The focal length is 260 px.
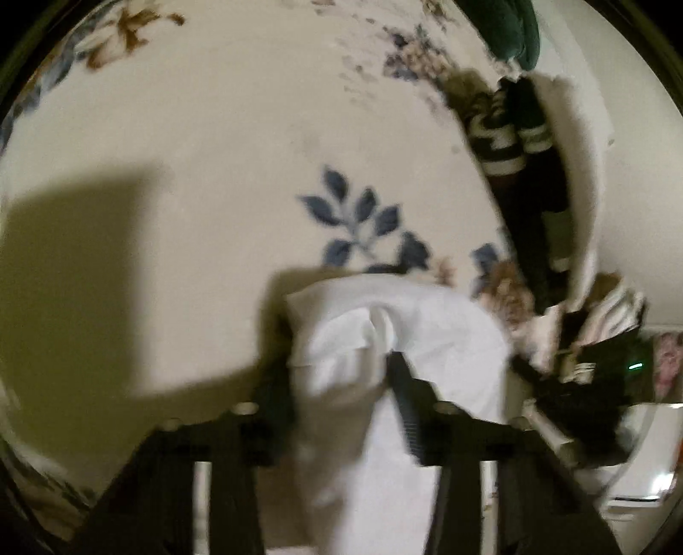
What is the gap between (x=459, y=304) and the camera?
14.5 centimetres

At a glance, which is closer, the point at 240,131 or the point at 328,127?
the point at 240,131

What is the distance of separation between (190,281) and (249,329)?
3.1 centimetres

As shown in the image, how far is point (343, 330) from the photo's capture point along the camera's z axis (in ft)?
0.353

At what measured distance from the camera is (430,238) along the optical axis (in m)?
0.169

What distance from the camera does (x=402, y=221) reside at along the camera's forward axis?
0.153 m

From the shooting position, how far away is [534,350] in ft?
1.091

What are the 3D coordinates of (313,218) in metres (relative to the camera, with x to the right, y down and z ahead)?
(-0.014, -0.033, 0.118)

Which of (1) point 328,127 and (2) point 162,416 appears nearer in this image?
(2) point 162,416

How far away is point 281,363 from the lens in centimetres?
10.8

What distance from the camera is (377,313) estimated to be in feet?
0.376

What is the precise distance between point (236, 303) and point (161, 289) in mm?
31

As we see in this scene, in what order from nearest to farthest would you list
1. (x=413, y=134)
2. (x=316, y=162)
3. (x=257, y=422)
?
(x=257, y=422) → (x=316, y=162) → (x=413, y=134)

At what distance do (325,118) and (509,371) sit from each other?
321mm

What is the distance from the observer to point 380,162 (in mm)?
143

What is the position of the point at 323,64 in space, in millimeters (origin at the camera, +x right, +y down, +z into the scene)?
(-12, -139, 117)

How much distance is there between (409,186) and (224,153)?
0.114 meters

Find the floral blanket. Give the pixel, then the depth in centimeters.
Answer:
(239,162), 9.7 centimeters
